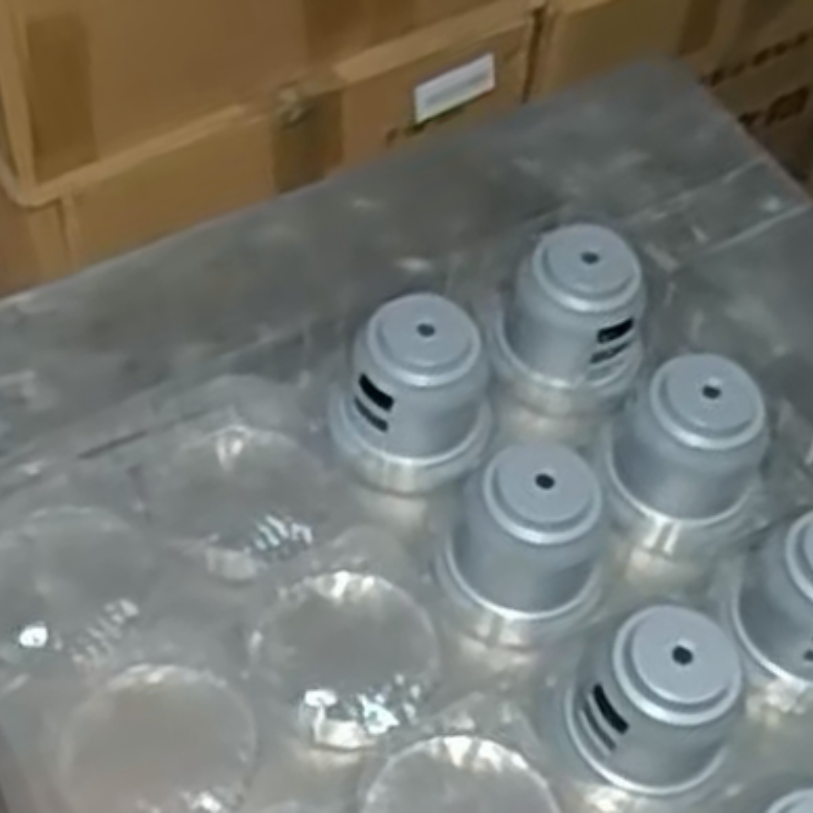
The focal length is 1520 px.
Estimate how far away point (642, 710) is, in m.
0.689
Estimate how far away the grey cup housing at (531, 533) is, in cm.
75.9
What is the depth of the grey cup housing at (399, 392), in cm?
81.2
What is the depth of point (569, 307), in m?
0.816
